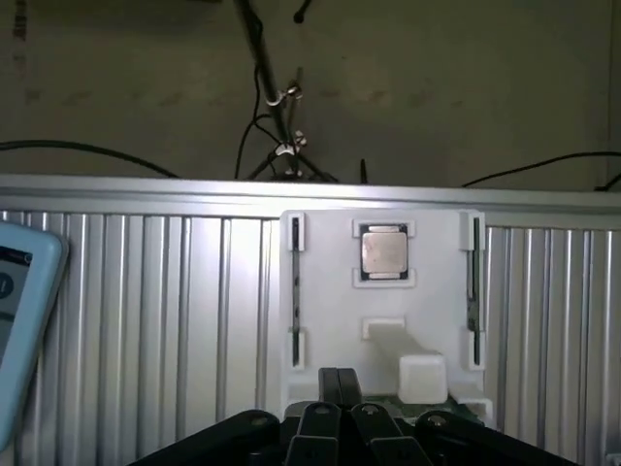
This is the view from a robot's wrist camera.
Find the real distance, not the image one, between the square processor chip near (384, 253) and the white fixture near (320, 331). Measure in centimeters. around 9.7 centimeters
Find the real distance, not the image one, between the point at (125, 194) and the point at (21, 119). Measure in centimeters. around 119.3 centimeters
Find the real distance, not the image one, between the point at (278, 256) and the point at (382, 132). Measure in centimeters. around 96.6 centimeters
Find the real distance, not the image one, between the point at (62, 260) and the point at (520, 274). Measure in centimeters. around 44.4 centimeters
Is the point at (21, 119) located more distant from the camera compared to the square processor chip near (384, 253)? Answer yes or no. yes
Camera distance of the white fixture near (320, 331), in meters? around 0.368 meters
